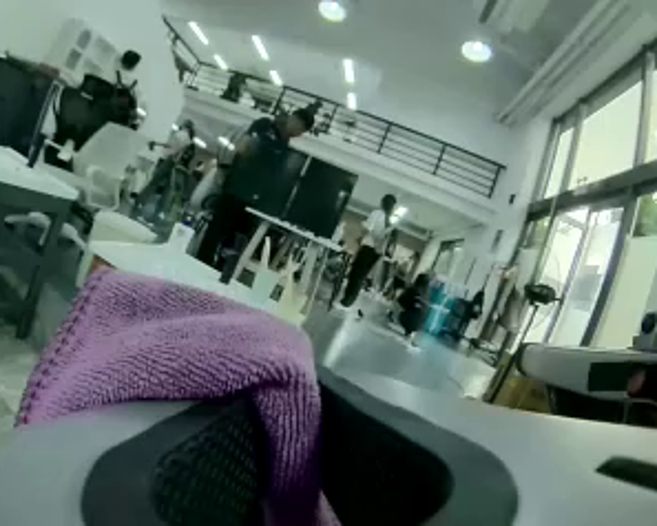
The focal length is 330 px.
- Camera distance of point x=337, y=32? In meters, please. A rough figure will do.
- About 6.57 meters.
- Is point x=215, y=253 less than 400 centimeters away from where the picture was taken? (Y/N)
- Y
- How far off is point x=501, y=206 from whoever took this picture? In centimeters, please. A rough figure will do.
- Close to 631 centimeters.
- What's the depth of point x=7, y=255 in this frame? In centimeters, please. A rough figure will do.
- 103 centimeters, roughly.
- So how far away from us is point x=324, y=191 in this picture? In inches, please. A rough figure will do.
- Looks like 85 inches.
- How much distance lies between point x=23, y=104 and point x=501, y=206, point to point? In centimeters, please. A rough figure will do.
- About 732 centimeters apart.
